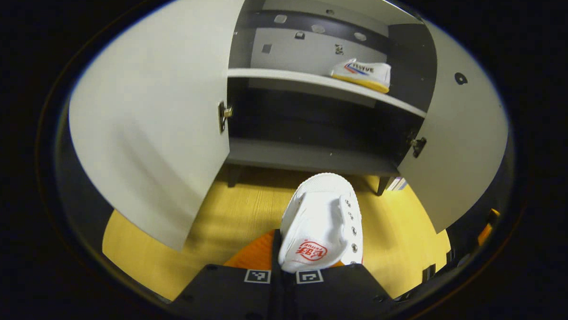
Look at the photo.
How far is the bottom shelf near (308,155) away from the wooden floor near (235,211)? (in millimeters) Leave out the unit.
=> 229
How far is the spot at (201,258) away from the spot at (196,147)? (in millimeters) Leave out the unit.
=> 255
How far is the spot at (309,263) away from the spot at (210,236)? (in millimeters) Leave out the unit.
=> 281
How far is the spot at (333,261) away from the spot at (363,168)? (in millimeters) Leave out the unit.
=> 302
Tell me whether the wooden floor near (235,211) is closer to the camera than the spot at (309,263). Yes or no?
=> No
